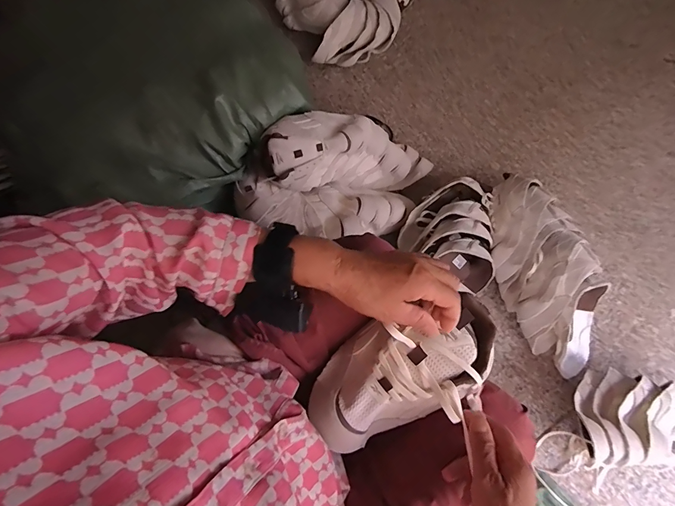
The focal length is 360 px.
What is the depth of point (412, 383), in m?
0.38
